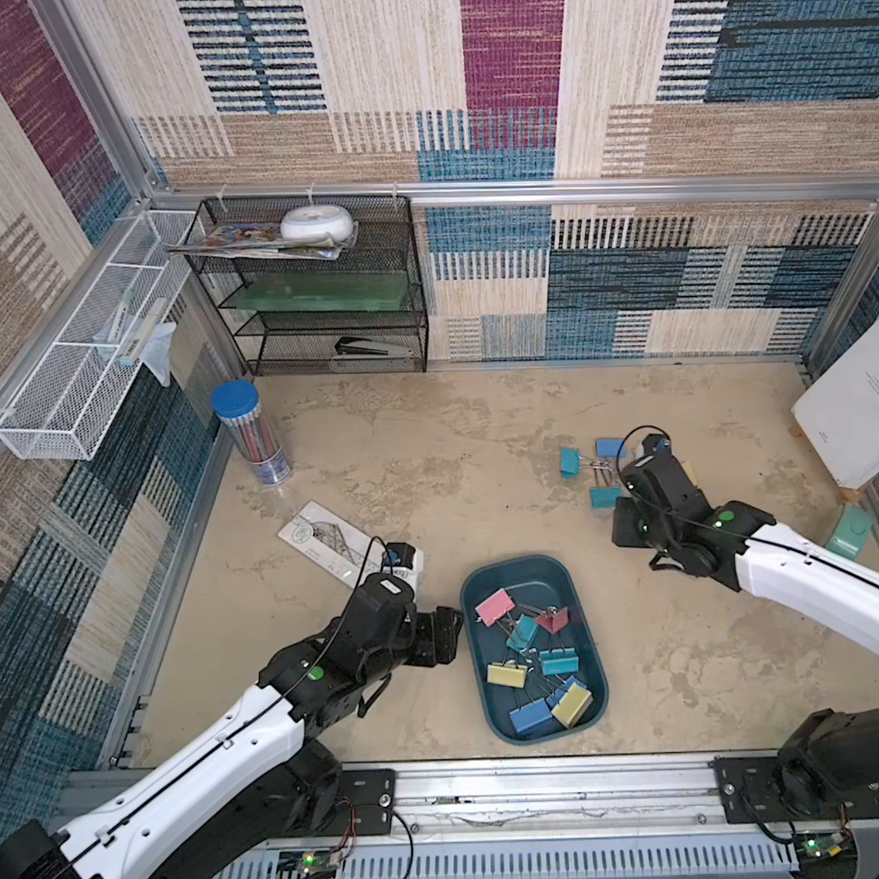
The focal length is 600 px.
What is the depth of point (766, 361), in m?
1.25
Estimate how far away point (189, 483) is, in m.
1.08
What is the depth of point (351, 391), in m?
1.19
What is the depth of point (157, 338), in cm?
80.2
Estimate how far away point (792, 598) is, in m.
0.54
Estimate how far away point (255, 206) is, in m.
0.94
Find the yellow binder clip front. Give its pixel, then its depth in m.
(570, 709), 0.787 m
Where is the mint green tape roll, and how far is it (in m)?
(854, 523), 0.849 m
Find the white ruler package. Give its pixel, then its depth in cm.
(341, 545), 97.5 cm
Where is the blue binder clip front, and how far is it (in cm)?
(529, 716), 80.4 cm
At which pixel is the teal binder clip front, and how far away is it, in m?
(522, 635), 0.859 m
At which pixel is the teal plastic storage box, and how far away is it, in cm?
(539, 671), 84.4 cm
